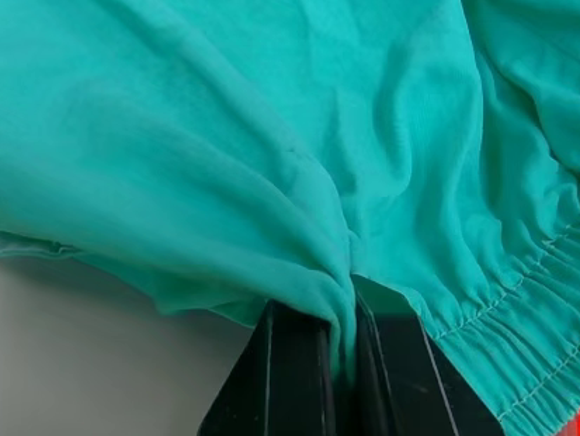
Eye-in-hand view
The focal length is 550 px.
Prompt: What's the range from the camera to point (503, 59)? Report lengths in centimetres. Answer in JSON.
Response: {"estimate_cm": 11.6}

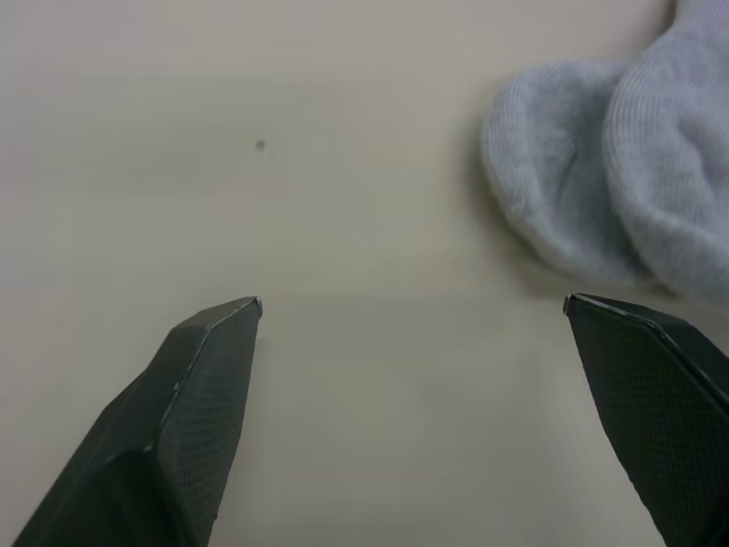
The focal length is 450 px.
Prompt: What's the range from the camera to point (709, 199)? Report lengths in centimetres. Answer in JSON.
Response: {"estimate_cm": 11.0}

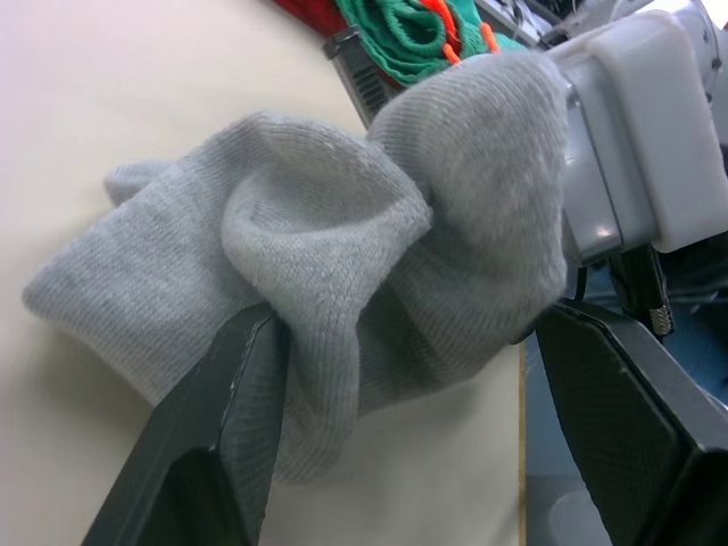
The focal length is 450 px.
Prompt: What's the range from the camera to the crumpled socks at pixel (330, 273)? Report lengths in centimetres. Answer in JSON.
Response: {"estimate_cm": 7.8}

